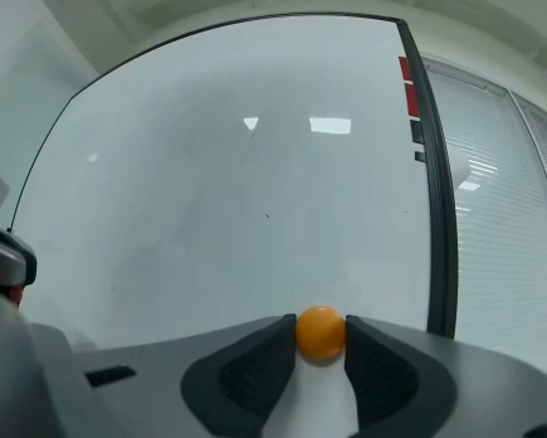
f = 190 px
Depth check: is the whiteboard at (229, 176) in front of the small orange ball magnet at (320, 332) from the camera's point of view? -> no
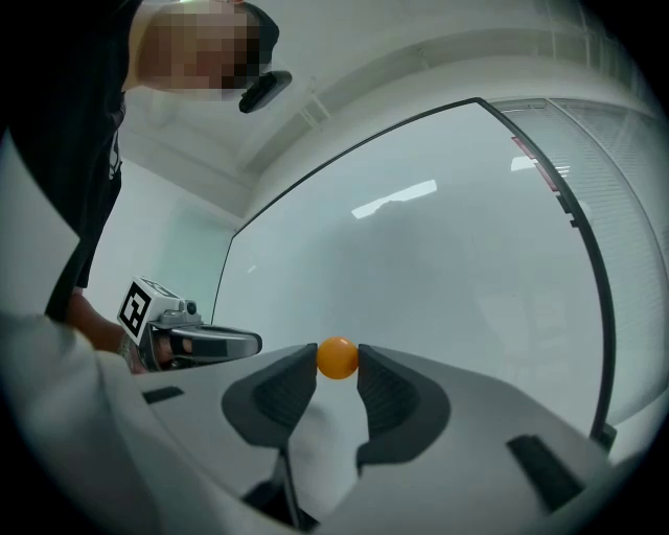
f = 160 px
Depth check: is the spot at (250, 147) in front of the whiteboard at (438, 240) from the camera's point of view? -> no
